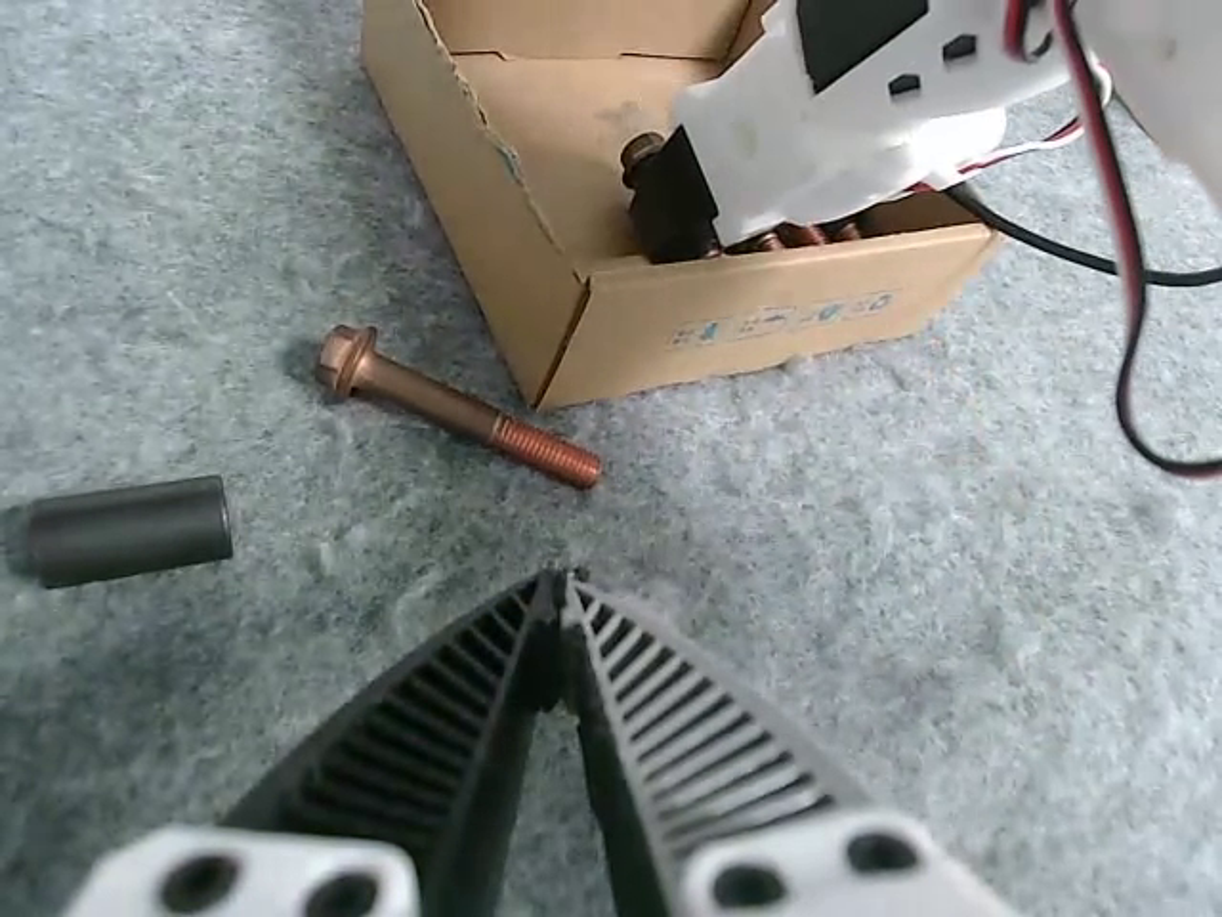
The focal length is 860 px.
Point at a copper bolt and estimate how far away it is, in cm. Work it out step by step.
Pixel: (350, 367)
Endpoints: (321, 348), (595, 454)
Apparent size = sqrt((595 - 321)^2 + (454 - 348)^2) = 294 px
True size: about 7.2 cm
Distance = focal length * true size / apparent size = 860 * 7.2 / 294 = 21.1 cm
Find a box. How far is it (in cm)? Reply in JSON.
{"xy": [516, 100], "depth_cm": 29.9}
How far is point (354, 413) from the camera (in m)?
0.214
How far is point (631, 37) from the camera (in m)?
0.326
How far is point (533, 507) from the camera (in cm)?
21.5
